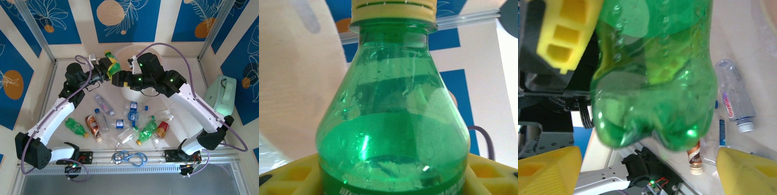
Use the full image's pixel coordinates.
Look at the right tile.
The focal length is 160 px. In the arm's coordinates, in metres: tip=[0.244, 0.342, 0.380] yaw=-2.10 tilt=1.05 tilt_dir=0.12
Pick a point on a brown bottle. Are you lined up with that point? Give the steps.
Brown bottle: pixel (695, 160)
Going straight down, the gripper lands at: (775, 148)
Offset right in the picture ≈ -0.174 m
Offset up in the picture ≈ -0.032 m
Picture right, in the arm's axes = (cos(yaw), sin(yaw)) = (cos(-2.10), sin(-2.10)) = (-0.505, -0.863)
Picture up, in the arm's axes = (-sin(yaw), cos(yaw)) = (0.863, -0.505)
Move = offset right × picture right + offset up × picture up = -0.174 × (-0.505, -0.863) + (-0.032) × (0.863, -0.505) = (0.060, 0.166) m
Goal = tip + move = (0.244, 0.342) + (0.060, 0.166) = (0.304, 0.508) m
Length of the move = √(0.060² + 0.166²) = 0.177 m
Lined up (within 0.02 m)? 0.177 ≥ 0.02, so no
